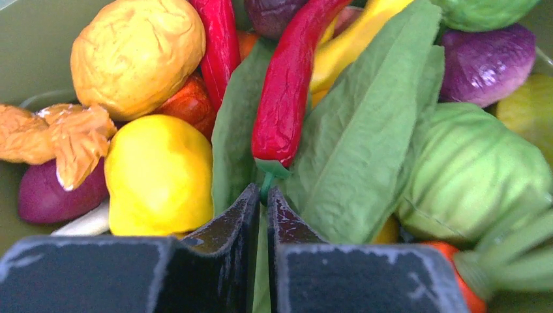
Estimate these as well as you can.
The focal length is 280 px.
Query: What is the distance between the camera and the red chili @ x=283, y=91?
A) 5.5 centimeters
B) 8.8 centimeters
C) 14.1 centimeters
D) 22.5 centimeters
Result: C) 14.1 centimeters
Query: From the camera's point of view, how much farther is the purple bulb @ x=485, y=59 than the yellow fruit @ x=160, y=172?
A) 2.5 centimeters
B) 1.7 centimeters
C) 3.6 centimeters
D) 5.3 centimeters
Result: C) 3.6 centimeters
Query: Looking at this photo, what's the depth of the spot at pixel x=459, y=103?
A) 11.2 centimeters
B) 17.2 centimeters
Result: B) 17.2 centimeters
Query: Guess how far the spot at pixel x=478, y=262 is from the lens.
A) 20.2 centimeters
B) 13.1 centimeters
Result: B) 13.1 centimeters
